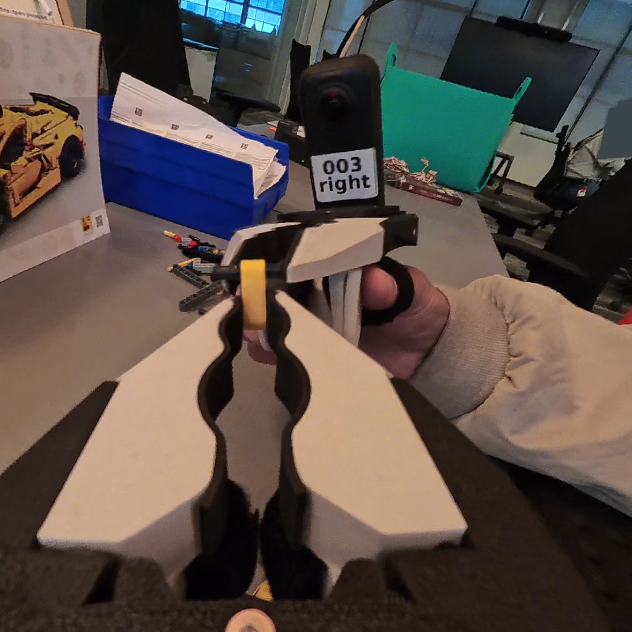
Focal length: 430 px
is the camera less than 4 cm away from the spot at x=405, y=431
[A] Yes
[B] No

B

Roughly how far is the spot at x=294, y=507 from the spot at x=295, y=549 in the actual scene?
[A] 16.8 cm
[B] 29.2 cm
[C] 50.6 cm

A

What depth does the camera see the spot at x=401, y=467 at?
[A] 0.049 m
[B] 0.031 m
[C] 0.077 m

C

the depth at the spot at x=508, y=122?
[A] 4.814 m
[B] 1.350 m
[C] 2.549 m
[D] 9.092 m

B

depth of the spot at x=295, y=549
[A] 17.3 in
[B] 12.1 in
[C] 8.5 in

C

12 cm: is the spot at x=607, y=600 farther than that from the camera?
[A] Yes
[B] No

A

